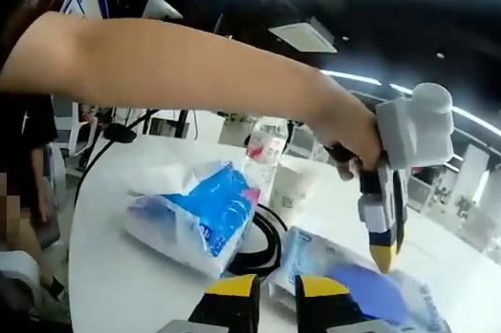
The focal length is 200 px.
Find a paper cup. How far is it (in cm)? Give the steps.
Pixel: (294, 182)
Endpoints: (273, 185), (309, 197)
Apparent size = √((309 − 273)² + (197 − 185)²) = 38 px
Real size ≈ 5.6 cm
Distance from the camera = focal length × real size / apparent size = 200 × 5.6 / 38 = 29.5 cm
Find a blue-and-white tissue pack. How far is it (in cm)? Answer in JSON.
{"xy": [196, 218], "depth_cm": 13.4}
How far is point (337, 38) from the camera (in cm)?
267.0
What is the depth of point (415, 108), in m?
0.127
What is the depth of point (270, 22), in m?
2.775
